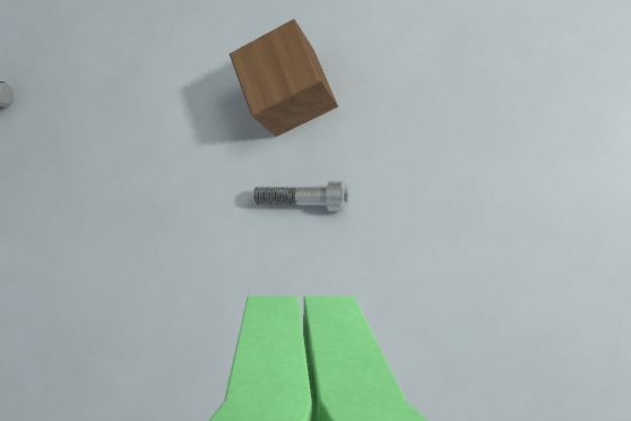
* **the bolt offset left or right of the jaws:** Right: 0.017 metres.
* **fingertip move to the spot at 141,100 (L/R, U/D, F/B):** Left: 0.101 metres / up: 0.013 metres / forward: 0.321 metres.
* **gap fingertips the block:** 0.234 metres.
